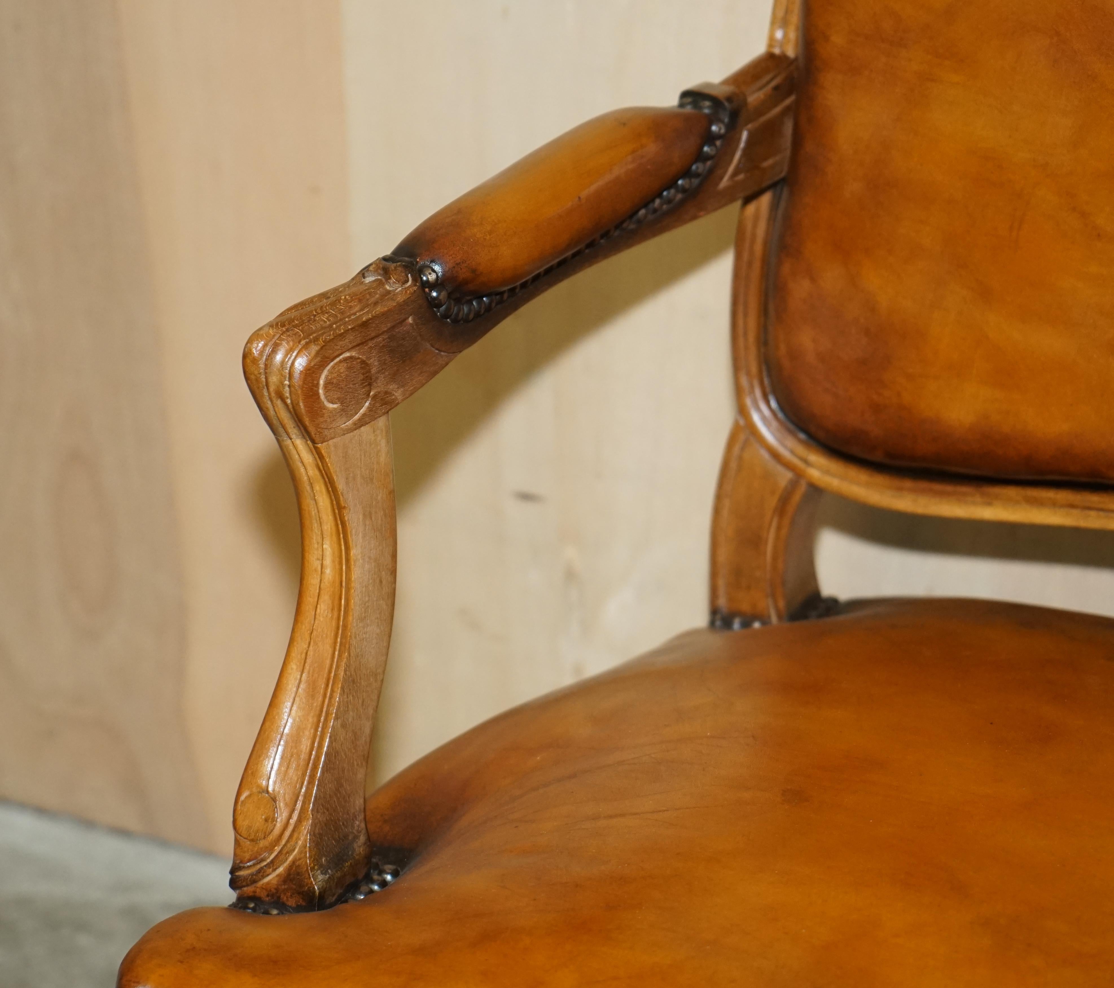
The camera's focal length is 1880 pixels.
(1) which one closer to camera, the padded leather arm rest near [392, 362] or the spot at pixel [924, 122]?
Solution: the padded leather arm rest near [392, 362]
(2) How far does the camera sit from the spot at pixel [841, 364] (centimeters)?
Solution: about 100.9 centimetres
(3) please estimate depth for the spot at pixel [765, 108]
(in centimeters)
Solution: about 99.7 centimetres
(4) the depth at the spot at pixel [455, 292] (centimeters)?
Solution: about 85.0 centimetres
